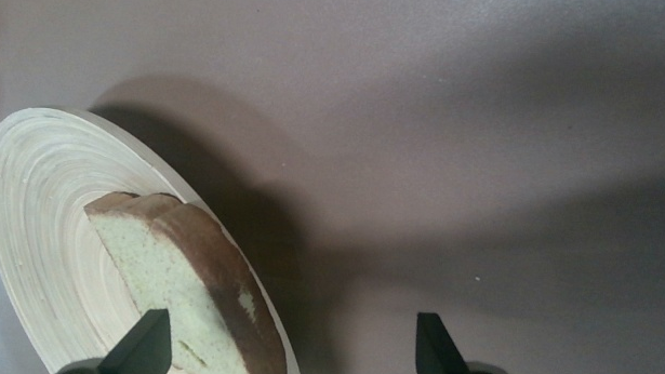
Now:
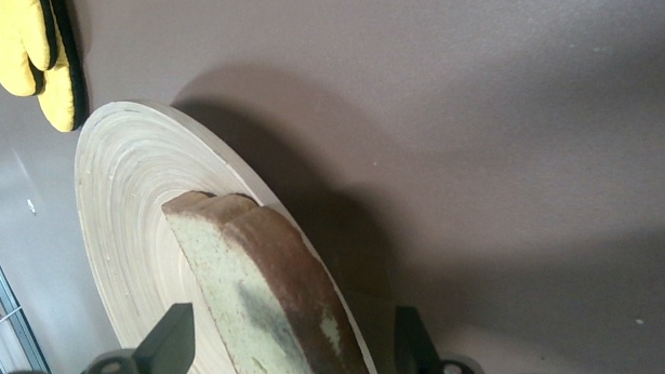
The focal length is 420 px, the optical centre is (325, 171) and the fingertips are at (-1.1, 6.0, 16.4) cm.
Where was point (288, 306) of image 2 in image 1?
[210, 285]
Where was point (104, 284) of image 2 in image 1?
[16, 290]
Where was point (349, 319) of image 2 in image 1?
[262, 292]
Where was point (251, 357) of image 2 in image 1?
[177, 340]
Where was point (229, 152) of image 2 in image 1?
[153, 156]
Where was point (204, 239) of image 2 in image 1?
[132, 235]
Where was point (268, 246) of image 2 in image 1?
[193, 237]
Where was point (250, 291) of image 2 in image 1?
[176, 277]
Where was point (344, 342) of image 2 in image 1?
[258, 311]
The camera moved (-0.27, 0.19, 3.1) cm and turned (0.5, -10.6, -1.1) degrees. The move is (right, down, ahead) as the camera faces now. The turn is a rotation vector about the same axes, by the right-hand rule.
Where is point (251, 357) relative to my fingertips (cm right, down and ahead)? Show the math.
Match in image 1: (177, 340)
Lens distortion: small
Corrected for the turn = (177, 340) rotated by (-0.5, 10.6, 1.1) degrees = (256, 334)
Parallax in y = 334 - 357 = -23 px
Pixels from centre = 334 - 171 = 163 px
Depth = (focal length * move down - pixels from centre * move ahead) / parallax = (420 * 0.19 - 163 * 3.1) / (-23) = (79.8 - 505.3) / (-23) = -425.5 / (-23) = 18.5 cm
Right of the camera = (x - centre x) * depth / focal length = (251 - 325) * 18.5 / 420 = -3.3 cm
Down from the camera = (y - centre y) * depth / focal length = (357 - 171) * 18.5 / 420 = 8.2 cm
Offset = (right, down, depth) - fingertips = (-3.3, 8.2, 18.5) - (-1.1, 6.0, 16.4) = (-2.2, 2.2, 2.1) cm
Would closing now pinch that exact spot? no
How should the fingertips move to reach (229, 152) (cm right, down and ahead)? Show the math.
Match in image 1: (153, 156)
Lens distortion: small, but there's too little parallax to triangulate reliably
Depth ~ 17.4 cm
Right of the camera = (x - centre x) * depth / focal length = (229 - 325) * 17.4 / 420 = -4.0 cm
Down from the camera = (y - centre y) * depth / focal length = (152 - 171) * 17.4 / 420 = -0.8 cm
Offset = (right, down, depth) - fingertips = (-4.0, -0.8, 17.4) - (-1.1, 6.0, 16.4) = (-2.9, -6.8, 1.0) cm
Would closing now pinch that exact spot? no
